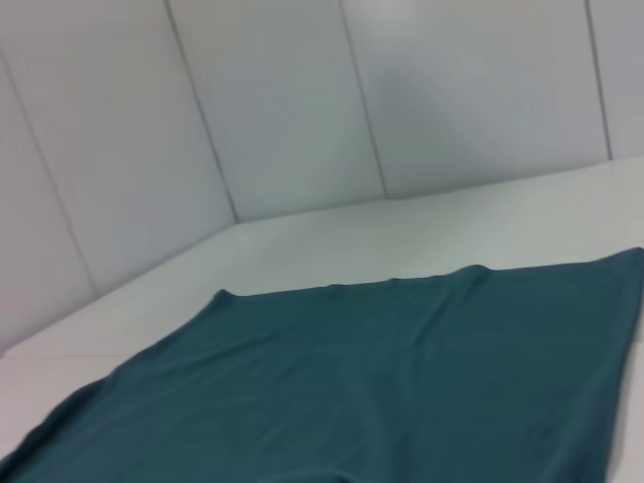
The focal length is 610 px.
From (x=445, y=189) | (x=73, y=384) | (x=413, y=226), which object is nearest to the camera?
(x=73, y=384)

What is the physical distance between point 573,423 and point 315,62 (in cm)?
90.7

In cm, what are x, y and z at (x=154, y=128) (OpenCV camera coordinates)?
(-34.4, -22.9, 121.7)

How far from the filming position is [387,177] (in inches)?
45.84

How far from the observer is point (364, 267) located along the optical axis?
0.822 meters

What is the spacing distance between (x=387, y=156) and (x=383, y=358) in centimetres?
66.5

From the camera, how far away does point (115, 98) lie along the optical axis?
1144 millimetres

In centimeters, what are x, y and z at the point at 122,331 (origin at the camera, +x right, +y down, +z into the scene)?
(-28.8, 12.4, 86.1)

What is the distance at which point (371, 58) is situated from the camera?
1091 mm

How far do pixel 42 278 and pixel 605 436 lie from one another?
35.98 inches

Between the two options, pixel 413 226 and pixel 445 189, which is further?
pixel 445 189

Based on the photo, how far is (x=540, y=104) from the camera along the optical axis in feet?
3.255

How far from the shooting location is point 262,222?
4.349ft

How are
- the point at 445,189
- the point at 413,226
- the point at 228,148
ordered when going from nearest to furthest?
the point at 413,226
the point at 445,189
the point at 228,148

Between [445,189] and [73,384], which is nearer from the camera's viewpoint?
[73,384]

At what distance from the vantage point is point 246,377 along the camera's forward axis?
590 millimetres

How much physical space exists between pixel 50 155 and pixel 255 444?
75.9cm

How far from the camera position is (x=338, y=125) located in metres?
1.170

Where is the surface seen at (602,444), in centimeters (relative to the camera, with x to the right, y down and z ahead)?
(15.4, 11.3, 34.6)

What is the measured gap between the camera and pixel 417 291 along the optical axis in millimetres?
679

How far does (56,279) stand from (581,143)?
891 millimetres

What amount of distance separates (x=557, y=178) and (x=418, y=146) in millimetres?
251

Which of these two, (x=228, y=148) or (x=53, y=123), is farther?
(x=228, y=148)
